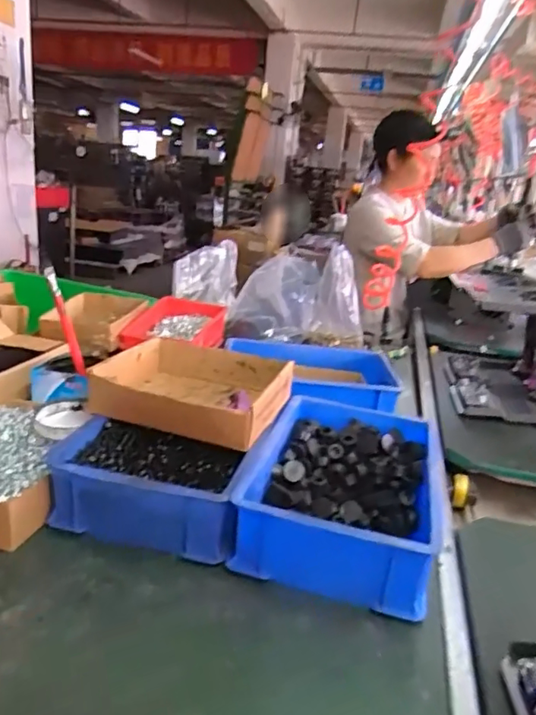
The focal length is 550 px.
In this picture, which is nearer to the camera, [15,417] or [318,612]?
[318,612]

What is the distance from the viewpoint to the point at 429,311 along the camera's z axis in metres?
1.755

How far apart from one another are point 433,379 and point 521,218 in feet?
2.226

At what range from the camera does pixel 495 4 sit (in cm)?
224.3

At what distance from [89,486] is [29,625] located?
13.5cm

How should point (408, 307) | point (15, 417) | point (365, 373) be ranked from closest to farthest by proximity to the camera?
point (15, 417) → point (365, 373) → point (408, 307)

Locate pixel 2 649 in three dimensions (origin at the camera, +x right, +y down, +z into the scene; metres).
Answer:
(-0.213, 0.234, 0.443)

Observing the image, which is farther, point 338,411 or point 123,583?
point 338,411

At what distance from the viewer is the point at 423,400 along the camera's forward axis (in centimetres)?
106.7

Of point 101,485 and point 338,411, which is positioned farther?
point 338,411

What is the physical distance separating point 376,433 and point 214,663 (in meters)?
0.373

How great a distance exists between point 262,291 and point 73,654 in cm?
81.6

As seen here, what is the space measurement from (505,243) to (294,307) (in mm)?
730

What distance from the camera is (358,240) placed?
1719 mm

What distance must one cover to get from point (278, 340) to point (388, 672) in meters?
0.684

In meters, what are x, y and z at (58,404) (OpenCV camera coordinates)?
(-0.278, 0.063, 0.730)

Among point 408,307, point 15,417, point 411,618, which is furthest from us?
point 408,307

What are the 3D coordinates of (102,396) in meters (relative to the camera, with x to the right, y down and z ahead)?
(-0.198, 0.047, 0.663)

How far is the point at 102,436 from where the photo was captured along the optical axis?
0.651m

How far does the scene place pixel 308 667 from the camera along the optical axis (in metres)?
0.455

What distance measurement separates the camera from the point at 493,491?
82.6 centimetres

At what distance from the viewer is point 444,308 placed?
1.701 m

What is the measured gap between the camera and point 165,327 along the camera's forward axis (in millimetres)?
1013
